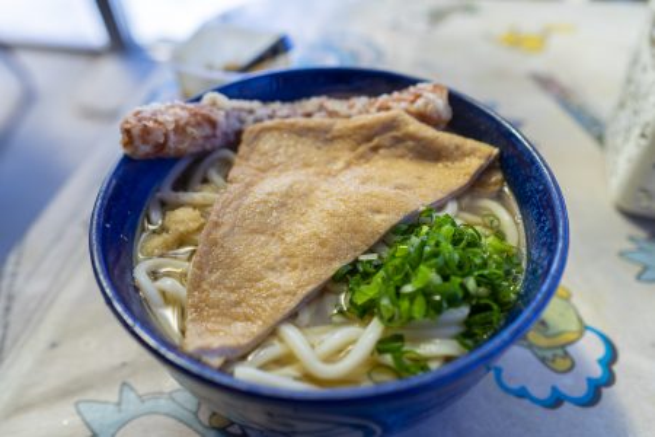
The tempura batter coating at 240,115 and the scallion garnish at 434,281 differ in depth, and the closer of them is the scallion garnish.
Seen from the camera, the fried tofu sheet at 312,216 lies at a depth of 32.6 centimetres.
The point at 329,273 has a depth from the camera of 30.8 centimetres.
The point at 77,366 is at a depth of 35.0 centimetres.
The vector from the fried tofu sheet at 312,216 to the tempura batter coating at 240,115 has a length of 7.2 centimetres.
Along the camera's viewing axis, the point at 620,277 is 38.0 centimetres out.
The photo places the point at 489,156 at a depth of 34.8 centimetres.
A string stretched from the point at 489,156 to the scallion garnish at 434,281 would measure 8.4 centimetres.
